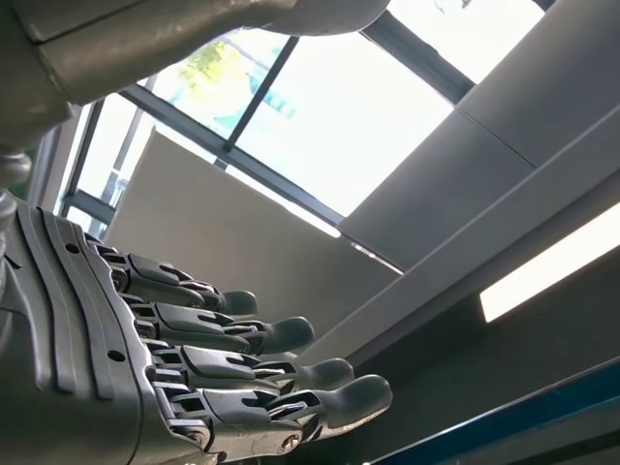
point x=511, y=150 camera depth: 2.785 meters
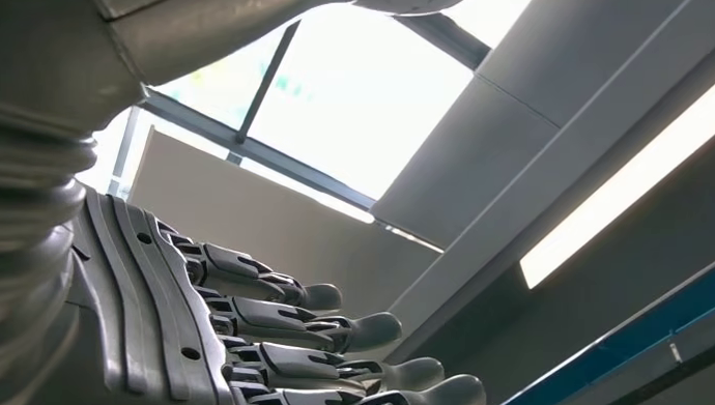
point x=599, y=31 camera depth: 2.573 meters
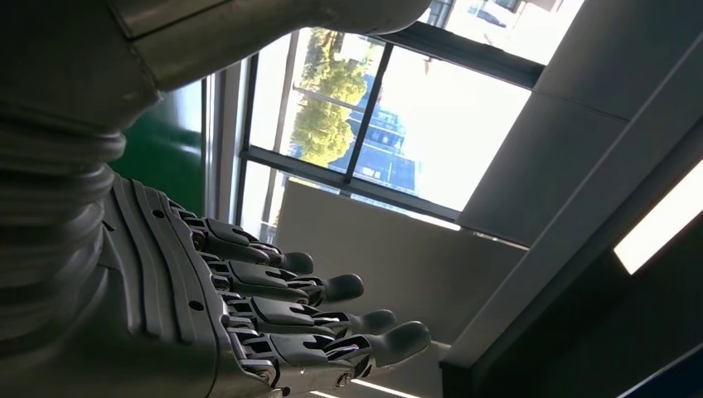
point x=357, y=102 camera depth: 2.814 meters
